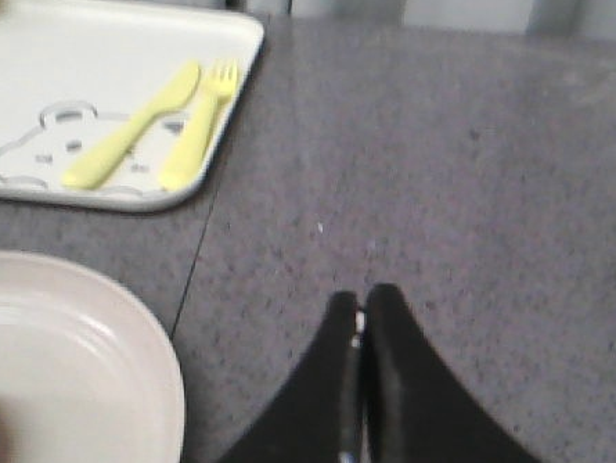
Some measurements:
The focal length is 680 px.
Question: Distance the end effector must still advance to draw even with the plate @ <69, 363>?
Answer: 14.9 centimeters

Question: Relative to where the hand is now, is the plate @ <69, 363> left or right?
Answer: Left

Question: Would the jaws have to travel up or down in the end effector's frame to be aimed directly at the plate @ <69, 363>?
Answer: Down

